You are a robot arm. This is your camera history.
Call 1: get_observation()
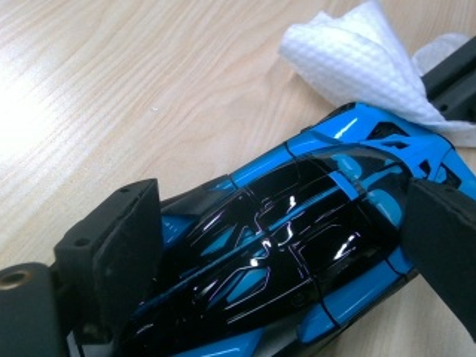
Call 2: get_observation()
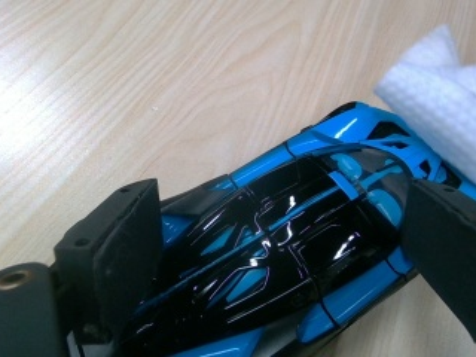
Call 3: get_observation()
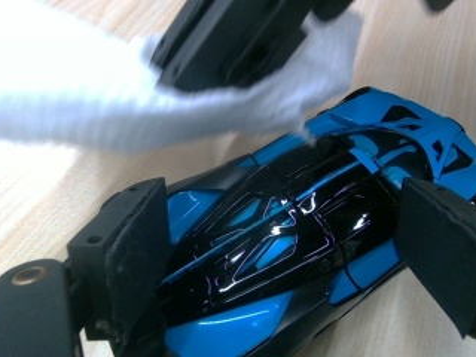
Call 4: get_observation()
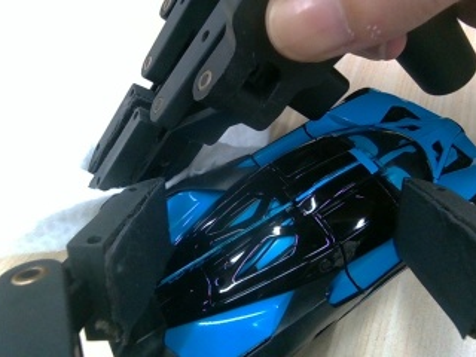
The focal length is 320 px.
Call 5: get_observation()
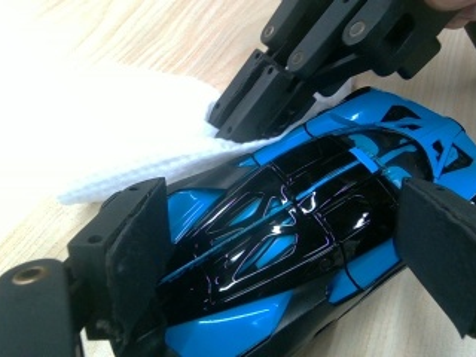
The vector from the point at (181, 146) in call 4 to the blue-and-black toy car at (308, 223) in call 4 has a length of 4.3 cm.
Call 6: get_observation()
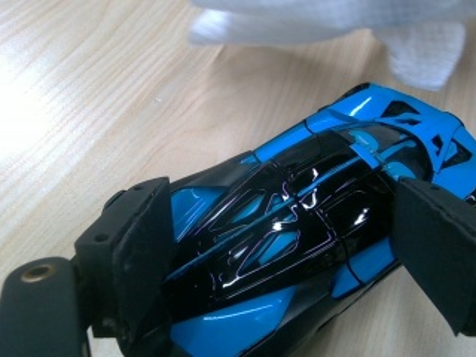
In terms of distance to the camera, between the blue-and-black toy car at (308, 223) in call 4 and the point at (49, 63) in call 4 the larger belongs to the point at (49, 63) in call 4.
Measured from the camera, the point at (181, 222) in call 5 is 9.4 cm away.
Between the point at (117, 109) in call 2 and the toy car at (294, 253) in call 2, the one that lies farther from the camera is the point at (117, 109) in call 2.
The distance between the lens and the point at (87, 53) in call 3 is 7.9 cm.
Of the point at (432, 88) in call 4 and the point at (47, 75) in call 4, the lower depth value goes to the point at (432, 88) in call 4.
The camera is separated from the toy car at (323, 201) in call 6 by 8.7 cm.
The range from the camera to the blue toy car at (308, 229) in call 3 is 8.9 cm.
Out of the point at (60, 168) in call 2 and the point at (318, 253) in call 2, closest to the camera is the point at (318, 253) in call 2.
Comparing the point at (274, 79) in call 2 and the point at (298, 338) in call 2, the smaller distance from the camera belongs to the point at (298, 338) in call 2.
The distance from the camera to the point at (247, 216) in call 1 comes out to 9.6 cm.
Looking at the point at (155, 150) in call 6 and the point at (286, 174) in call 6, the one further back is the point at (155, 150) in call 6.
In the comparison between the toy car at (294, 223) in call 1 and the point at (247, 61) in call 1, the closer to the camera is the toy car at (294, 223) in call 1.
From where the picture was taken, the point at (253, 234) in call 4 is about 8.8 cm away.
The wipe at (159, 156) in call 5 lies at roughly 11.5 cm from the camera.
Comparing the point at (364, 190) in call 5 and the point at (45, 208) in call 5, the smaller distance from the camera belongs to the point at (364, 190) in call 5.
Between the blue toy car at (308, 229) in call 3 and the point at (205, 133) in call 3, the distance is 3.9 cm.
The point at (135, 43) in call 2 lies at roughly 20.5 cm from the camera.
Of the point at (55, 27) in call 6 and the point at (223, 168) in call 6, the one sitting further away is the point at (55, 27) in call 6.
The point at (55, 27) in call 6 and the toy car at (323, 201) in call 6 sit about 22.0 cm from each other.
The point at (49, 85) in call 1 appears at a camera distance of 18.8 cm.
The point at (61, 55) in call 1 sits 20.2 cm from the camera.
